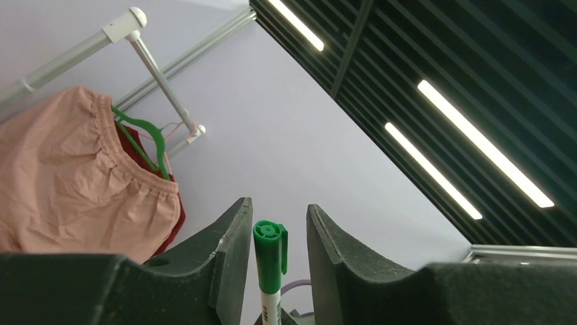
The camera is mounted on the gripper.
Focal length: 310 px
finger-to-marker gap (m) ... 0.027
